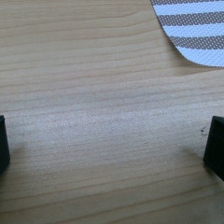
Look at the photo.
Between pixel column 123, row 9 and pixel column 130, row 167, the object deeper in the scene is pixel column 123, row 9.
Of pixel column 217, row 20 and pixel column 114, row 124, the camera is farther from pixel column 217, row 20.
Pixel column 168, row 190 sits 95 millimeters from the camera.
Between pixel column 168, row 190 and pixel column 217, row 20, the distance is 122 millimeters.
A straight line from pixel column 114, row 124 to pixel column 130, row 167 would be 23 millimeters long.
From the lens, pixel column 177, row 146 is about 105 millimeters away.
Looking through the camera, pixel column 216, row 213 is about 93 millimeters away.
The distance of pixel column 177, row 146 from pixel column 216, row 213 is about 32 millimeters.
